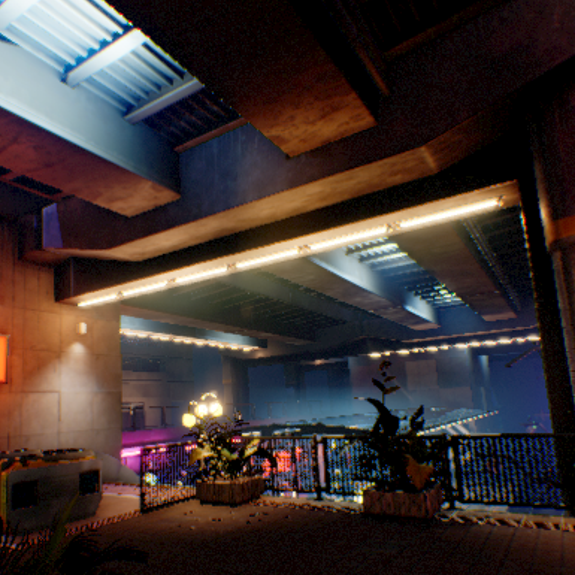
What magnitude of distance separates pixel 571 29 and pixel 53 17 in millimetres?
9138

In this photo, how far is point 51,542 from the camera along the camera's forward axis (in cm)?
247

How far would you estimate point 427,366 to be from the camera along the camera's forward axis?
50.4 metres

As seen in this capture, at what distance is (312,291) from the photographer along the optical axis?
105 feet

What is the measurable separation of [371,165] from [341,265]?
12.5 meters

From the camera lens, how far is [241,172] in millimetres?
12171

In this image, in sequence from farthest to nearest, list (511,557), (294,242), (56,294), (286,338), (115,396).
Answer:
(286,338), (115,396), (56,294), (294,242), (511,557)

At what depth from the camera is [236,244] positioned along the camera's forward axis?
13.7 m

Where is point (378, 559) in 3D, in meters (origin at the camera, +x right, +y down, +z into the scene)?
(1.10, 3.34, 5.68)

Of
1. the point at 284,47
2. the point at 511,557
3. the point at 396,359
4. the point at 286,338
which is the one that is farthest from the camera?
the point at 396,359

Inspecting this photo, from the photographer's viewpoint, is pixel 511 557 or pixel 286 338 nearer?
pixel 511 557

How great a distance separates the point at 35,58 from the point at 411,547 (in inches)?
434

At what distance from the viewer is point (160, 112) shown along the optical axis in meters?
12.1

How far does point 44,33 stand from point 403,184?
815 centimetres

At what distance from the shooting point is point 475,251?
2233 cm

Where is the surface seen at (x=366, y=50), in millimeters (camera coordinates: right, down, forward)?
(1375, -4259, 9342)

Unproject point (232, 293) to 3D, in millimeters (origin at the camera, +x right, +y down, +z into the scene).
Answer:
(-3706, 506, 30956)

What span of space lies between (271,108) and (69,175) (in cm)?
527

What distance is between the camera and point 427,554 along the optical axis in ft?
19.1

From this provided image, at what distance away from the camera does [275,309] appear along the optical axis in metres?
37.4

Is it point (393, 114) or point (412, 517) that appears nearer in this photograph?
point (412, 517)

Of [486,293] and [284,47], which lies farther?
[486,293]

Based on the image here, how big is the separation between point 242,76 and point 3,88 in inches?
178
